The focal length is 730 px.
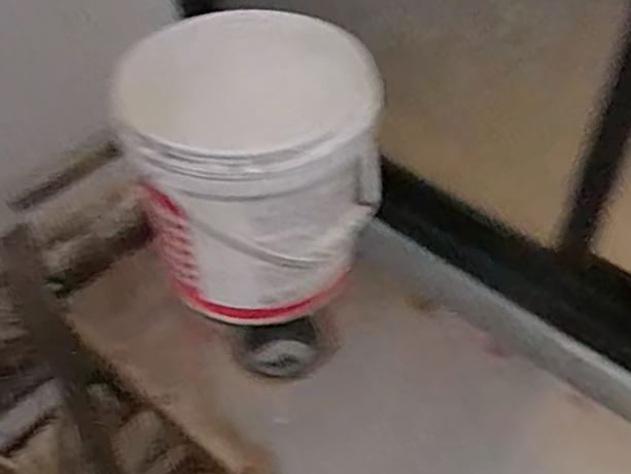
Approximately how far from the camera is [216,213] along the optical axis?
0.81 m

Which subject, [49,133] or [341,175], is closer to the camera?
[341,175]

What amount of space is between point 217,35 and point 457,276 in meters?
0.45

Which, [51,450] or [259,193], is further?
[51,450]

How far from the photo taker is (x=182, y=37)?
0.93 meters

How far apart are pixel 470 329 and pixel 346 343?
16.8cm

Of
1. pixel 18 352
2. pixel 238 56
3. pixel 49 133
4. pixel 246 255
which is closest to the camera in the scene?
pixel 246 255

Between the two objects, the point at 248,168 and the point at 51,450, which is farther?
the point at 51,450

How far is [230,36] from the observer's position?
3.058 ft

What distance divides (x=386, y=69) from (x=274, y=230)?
0.29 meters

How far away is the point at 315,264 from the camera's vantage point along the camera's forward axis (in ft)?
2.94

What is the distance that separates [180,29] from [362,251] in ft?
1.21

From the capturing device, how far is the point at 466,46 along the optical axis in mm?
905

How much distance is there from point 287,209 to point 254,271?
0.399ft

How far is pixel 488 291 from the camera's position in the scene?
3.239 feet

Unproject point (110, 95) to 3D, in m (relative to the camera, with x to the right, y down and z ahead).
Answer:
(-0.282, -0.195, 1.000)

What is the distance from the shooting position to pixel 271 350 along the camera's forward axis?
0.99m

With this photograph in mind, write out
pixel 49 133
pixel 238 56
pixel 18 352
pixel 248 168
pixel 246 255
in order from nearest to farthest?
1. pixel 248 168
2. pixel 246 255
3. pixel 238 56
4. pixel 49 133
5. pixel 18 352

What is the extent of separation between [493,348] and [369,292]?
0.18 meters

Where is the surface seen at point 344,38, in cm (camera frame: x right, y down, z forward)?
(3.6, -24.9, 91.1)

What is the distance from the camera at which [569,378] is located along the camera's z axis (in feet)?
3.10

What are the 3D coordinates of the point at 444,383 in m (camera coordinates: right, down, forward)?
(0.173, 0.197, 0.979)

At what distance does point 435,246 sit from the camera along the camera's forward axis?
0.98 meters
